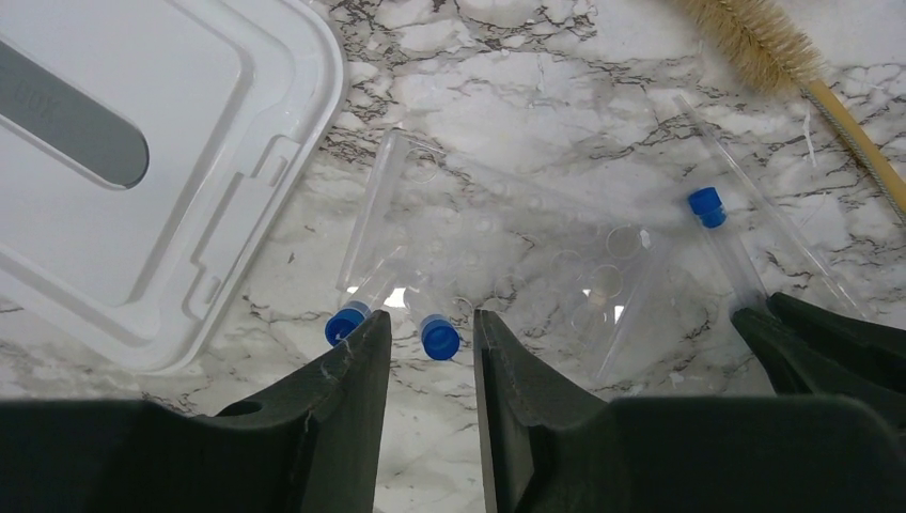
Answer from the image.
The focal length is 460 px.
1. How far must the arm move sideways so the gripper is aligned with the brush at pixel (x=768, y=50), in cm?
14.0 cm right
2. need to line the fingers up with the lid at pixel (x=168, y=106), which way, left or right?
Left
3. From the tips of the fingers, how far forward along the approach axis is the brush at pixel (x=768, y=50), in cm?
11.1 cm
